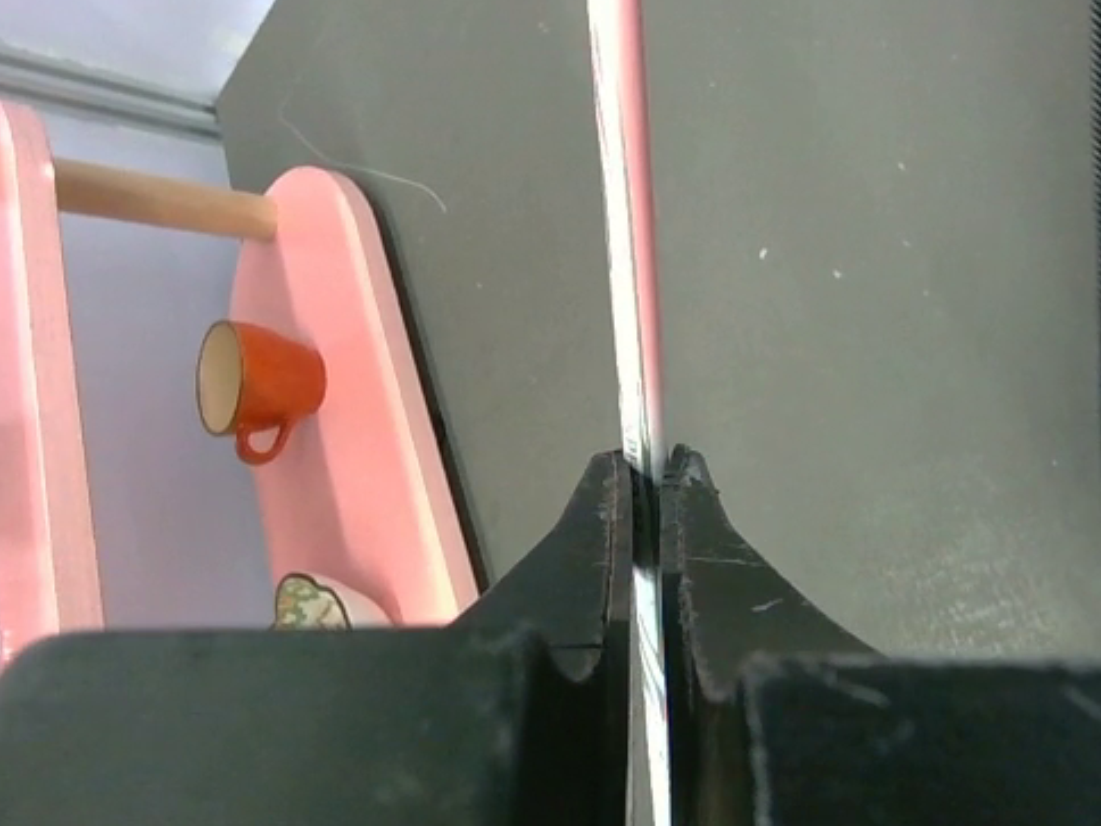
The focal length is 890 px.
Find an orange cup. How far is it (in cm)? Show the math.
Pixel: (251, 390)
Edge pixels: (196, 369), (305, 416)
Size in the image = sqrt((305 - 196)^2 + (416 - 369)^2) = 119 px
True size: about 6.9 cm
Distance from the camera = focal length * true size / size in the image = 890 * 6.9 / 119 = 51.6 cm
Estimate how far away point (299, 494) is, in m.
0.54
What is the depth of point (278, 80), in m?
0.66
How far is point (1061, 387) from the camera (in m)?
0.27
